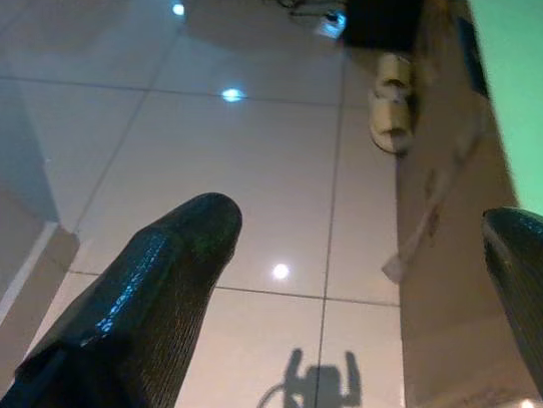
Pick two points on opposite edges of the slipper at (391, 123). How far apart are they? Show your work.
Real size ≈ 13.6 cm
Edges: (391, 98), (391, 152)
Apparent size = 152 − 98 = 54 px
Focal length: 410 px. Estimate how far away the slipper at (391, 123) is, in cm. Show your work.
Depth = focal length × real size / apparent size = 410 × 13.6 / 54 = 103.3 cm
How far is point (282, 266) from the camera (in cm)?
83.5
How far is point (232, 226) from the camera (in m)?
0.100
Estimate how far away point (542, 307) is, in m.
0.076
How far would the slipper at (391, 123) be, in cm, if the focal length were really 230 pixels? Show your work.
Depth = focal length × real size / apparent size = 230 × 13.6 / 54 = 57.9 cm
